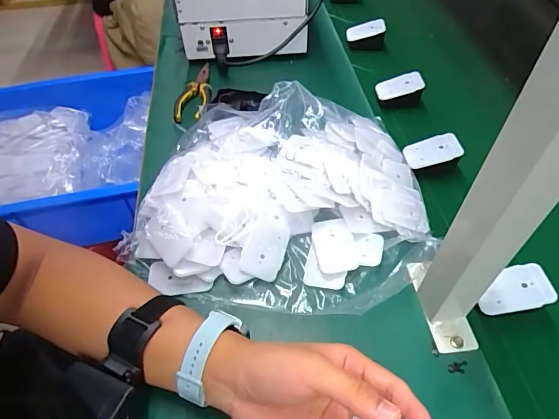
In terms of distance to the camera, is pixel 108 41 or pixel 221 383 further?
pixel 108 41

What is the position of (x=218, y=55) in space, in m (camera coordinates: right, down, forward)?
(-0.105, -0.263, 0.686)

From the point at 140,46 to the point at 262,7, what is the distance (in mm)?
931

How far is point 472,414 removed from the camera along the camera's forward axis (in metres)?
0.348

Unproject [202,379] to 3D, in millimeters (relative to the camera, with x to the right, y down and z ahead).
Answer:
(-60, 132, 311)

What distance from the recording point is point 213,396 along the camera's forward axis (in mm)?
312

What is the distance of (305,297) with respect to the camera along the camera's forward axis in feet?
1.374

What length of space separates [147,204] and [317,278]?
8.24 inches

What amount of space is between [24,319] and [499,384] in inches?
17.12

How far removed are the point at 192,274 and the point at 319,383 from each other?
20.8 centimetres

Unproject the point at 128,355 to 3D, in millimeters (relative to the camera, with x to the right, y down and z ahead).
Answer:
(-124, 120, 329)

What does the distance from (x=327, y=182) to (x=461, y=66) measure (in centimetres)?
48.3

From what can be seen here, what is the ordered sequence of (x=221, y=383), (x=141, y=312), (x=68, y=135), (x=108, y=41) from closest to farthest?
1. (x=221, y=383)
2. (x=141, y=312)
3. (x=68, y=135)
4. (x=108, y=41)

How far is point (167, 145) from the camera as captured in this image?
23.05 inches

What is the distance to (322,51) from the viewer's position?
0.714 meters

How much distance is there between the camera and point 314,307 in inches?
16.26

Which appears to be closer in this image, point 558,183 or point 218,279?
point 558,183

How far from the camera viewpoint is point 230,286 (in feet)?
1.415

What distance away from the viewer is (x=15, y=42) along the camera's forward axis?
2318 mm

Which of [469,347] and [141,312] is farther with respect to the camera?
[469,347]

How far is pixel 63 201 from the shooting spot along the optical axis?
0.692m

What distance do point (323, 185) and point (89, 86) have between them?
70.8 cm

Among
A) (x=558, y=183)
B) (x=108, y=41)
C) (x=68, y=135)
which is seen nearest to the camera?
(x=558, y=183)
